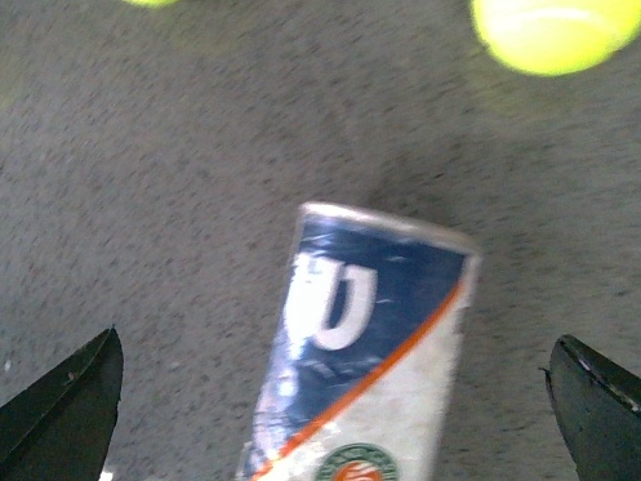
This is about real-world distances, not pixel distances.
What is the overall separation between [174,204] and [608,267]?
203 millimetres

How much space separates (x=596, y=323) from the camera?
0.224 metres

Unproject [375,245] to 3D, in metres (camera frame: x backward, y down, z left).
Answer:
(-0.170, 0.002, -0.018)

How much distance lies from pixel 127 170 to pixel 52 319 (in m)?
0.093

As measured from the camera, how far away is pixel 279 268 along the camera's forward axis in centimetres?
25.0

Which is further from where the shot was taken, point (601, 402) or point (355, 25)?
point (355, 25)

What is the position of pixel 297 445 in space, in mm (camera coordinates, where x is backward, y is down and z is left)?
(-175, 70, 8)

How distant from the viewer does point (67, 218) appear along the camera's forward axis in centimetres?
27.7

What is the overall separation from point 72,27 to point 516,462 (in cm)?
32.1

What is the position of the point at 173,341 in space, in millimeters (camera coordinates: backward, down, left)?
(-260, 52, 76)

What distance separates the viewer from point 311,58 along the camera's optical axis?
25.7 centimetres

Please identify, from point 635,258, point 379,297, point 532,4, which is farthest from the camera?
point 635,258

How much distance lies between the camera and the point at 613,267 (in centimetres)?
22.4

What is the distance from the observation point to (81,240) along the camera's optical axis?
0.274m

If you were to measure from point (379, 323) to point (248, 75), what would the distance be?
0.512 ft

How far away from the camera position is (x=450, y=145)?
24.0 cm

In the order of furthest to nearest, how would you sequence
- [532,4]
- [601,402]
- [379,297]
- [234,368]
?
[234,368]
[532,4]
[379,297]
[601,402]

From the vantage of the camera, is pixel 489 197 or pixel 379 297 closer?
pixel 379 297

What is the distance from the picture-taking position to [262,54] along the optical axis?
262 millimetres

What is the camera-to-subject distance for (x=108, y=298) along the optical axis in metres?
0.268

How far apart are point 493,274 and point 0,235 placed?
26.8 centimetres

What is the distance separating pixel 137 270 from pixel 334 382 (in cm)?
14.1

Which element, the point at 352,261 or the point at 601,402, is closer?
the point at 601,402
